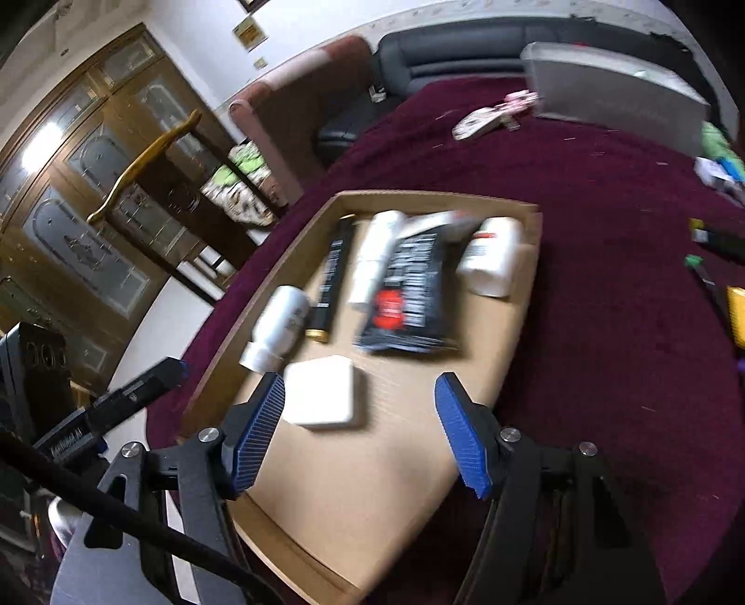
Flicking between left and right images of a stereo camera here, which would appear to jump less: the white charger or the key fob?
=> The key fob
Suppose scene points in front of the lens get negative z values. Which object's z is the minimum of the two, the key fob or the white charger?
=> The key fob
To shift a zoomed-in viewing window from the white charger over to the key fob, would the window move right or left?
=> Right
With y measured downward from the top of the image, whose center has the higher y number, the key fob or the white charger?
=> The white charger
